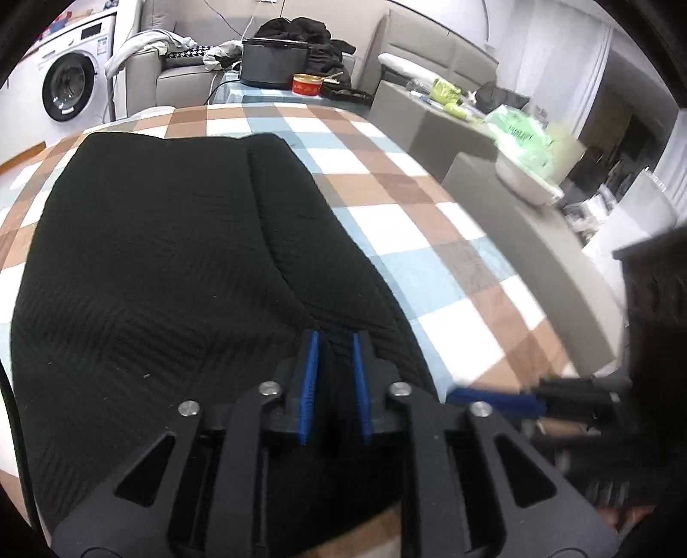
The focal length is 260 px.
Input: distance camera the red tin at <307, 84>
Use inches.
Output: Its depth is about 39.0 inches.
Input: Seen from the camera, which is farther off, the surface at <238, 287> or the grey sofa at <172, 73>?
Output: My answer is the grey sofa at <172, 73>.
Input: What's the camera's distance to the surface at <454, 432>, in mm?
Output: 64 millimeters from the camera.
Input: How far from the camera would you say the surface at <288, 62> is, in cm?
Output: 93.5 centimeters, roughly.
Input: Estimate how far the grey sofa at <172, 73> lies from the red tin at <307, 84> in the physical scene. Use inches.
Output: About 44.6 inches, straight-line.
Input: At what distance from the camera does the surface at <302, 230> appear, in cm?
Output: 23.6 centimeters from the camera.
